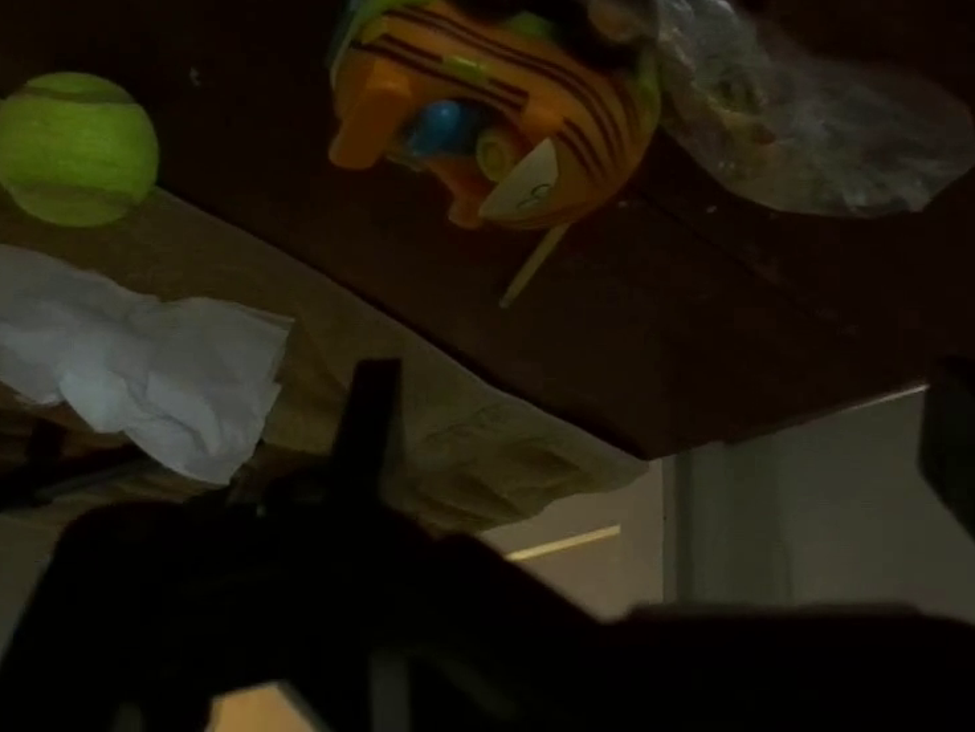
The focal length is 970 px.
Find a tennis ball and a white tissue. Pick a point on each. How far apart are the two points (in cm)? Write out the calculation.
Tennis ball: pixel (76, 149), depth: about 37.0 cm
White tissue: pixel (123, 354), depth: about 51.9 cm
Gap in the image plane: about 10.0 cm
Depth gap = 51.9 - 37.0 = 14.9 cm
Distance = sqrt(gap in the image plane^2 + depth gap^2) = sqrt(10.0^2 + 14.9^2) = 17.9 cm
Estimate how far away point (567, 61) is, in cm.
32.8
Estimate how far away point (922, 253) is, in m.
0.45
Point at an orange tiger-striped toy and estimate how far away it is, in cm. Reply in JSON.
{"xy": [494, 109], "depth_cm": 32.5}
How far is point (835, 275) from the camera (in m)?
0.47
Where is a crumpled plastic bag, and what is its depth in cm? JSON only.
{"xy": [811, 109], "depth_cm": 32.2}
